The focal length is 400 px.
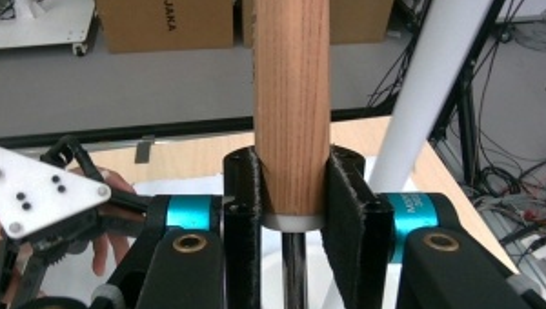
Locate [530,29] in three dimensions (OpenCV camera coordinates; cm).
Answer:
(148.0, -71.8, 238.1)

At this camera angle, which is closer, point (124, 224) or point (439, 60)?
point (439, 60)

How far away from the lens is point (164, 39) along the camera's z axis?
1.949 metres

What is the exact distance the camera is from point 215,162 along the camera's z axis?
1.927 feet

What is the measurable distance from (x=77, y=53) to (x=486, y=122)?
1928 mm

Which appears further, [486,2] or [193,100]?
[193,100]

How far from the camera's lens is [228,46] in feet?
6.668

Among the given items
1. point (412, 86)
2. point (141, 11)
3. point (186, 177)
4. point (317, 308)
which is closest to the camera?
point (412, 86)

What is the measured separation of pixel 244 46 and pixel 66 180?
6.140 ft

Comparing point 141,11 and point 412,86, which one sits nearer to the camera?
point 412,86

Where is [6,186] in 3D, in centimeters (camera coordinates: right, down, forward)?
(-16.4, 2.0, 23.1)

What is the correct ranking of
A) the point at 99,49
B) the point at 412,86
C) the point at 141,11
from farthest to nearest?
the point at 99,49
the point at 141,11
the point at 412,86

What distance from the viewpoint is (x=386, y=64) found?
6.640 ft

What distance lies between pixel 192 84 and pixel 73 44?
2.085ft

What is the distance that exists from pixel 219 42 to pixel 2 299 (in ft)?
6.236

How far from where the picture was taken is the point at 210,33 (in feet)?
6.491

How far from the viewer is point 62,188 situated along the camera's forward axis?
24.5cm

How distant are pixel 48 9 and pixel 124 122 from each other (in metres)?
0.990

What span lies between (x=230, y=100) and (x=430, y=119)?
1571 mm

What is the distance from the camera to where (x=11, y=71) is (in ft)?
5.907

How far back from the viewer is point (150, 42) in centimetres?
194.8

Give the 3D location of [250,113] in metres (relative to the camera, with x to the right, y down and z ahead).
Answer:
(-0.098, -0.171, 1.667)

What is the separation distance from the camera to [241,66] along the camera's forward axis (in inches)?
75.19
